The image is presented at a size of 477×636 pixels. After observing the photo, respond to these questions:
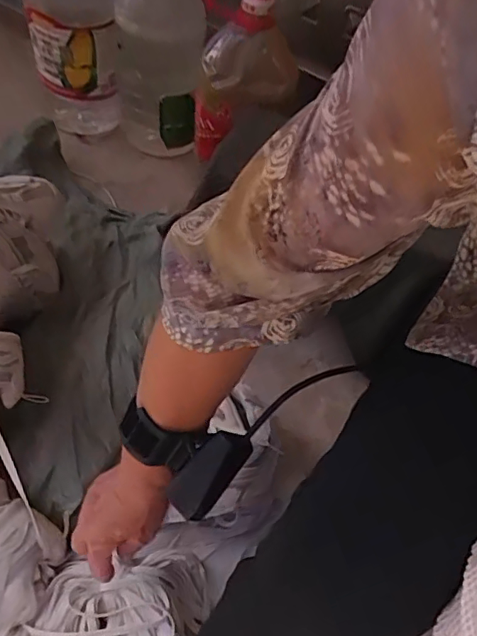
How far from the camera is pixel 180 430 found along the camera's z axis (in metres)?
0.41

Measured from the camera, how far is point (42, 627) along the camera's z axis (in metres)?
0.54

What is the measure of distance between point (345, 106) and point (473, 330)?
0.18 metres

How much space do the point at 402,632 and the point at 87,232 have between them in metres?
0.82

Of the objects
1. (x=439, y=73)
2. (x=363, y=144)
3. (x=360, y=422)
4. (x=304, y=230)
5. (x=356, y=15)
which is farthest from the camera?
(x=356, y=15)

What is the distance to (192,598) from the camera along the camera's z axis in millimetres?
607

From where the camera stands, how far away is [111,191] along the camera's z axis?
1.12 m

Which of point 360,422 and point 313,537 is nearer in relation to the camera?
point 313,537

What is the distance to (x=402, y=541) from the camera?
333 millimetres

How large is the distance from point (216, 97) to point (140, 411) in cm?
68.4

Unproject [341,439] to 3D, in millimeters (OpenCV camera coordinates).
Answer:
(71, 84, 368)

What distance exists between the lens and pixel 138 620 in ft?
1.70

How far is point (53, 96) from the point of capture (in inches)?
48.75

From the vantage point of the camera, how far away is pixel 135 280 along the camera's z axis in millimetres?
832

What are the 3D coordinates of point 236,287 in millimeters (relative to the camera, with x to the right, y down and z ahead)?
(-1, -17, 311)

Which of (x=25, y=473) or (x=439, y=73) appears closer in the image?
(x=439, y=73)

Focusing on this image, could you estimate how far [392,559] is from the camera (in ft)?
1.08

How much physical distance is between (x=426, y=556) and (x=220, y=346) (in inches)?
7.34

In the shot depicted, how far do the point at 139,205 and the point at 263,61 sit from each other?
39.0 centimetres

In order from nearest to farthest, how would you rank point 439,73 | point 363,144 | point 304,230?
point 439,73 → point 363,144 → point 304,230

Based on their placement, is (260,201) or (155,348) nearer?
(260,201)

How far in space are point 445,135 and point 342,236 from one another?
0.07m

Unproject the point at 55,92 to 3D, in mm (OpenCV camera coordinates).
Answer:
(-391, -482, 1235)
